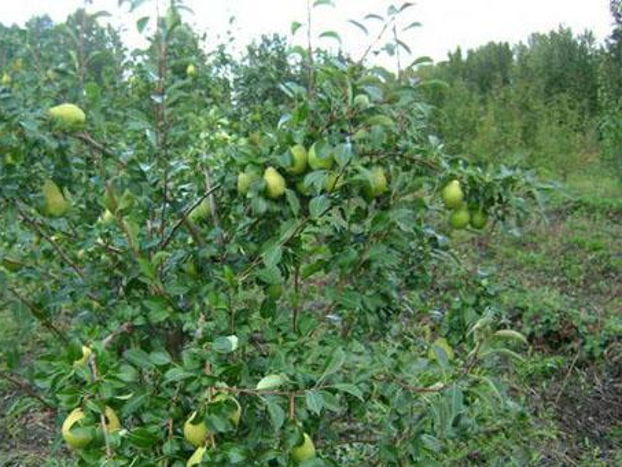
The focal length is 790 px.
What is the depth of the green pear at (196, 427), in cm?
129.3
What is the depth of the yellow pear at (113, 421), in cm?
130.4
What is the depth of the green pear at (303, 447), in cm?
139.6
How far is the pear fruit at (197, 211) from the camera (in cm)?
175.1
